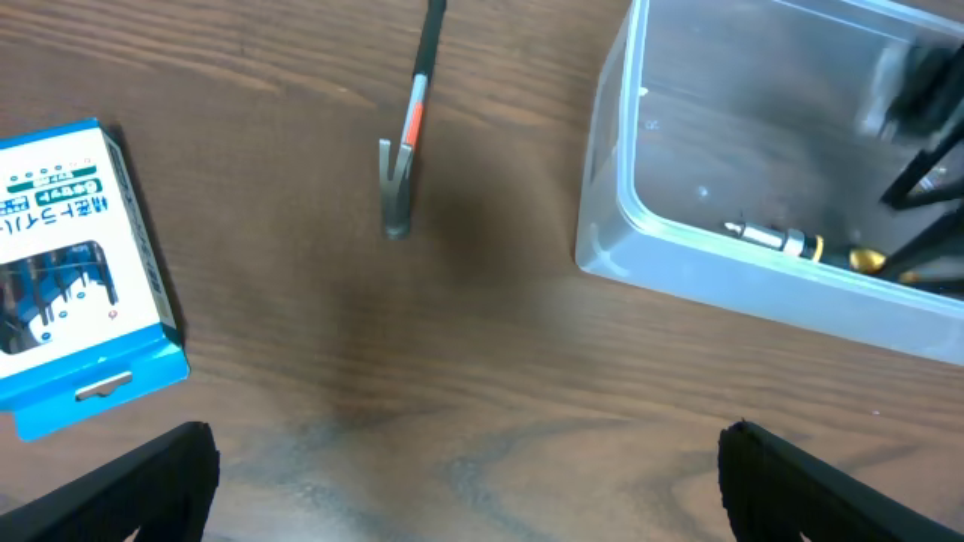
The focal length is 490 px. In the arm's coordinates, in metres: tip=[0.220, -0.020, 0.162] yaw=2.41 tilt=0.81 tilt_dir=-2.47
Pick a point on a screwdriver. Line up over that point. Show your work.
Screwdriver: at (776, 238)
Spot straight below the gripper: (422, 444)
Gap right in the image: about 0.228 m
Gap up in the image: about 0.132 m
Image right, in the arm's axes = (cos(yaw), sin(yaw)) = (cos(2.41), sin(2.41)) = (-0.744, 0.668)
Image up, in the arm's axes = (-sin(yaw), cos(yaw)) = (-0.668, -0.744)
Move = gap right * image right + gap up * image up = 0.228 * (-0.744, 0.668) + 0.132 * (-0.668, -0.744) = (-0.258, 0.054) m
Goal = tip + move = (0.220, -0.020) + (-0.258, 0.054) = (-0.038, 0.034) m
Distance to move = sqrt((-0.258)^2 + 0.054^2) = 0.264 m
Lined up already (within 0.02 m)? 0.264 >= 0.02, so no
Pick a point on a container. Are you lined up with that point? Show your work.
Container: at (606, 226)
Spot straight below the gripper: (422, 444)
Gap right in the image: about 0.086 m
Gap up in the image: about 0.108 m
Image right, in the arm's axes = (cos(yaw), sin(yaw)) = (cos(2.41), sin(2.41)) = (-0.744, 0.668)
Image up, in the arm's axes = (-sin(yaw), cos(yaw)) = (-0.668, -0.744)
Move = gap right * image right + gap up * image up = 0.086 * (-0.744, 0.668) + 0.108 * (-0.668, -0.744) = (-0.136, -0.023) m
Goal = tip + move = (0.220, -0.020) + (-0.136, -0.023) = (0.084, -0.043) m
Distance to move = sqrt((-0.136)^2 + (-0.023)^2) = 0.138 m
Lined up (within 0.02 m)? 0.138 >= 0.02, so no
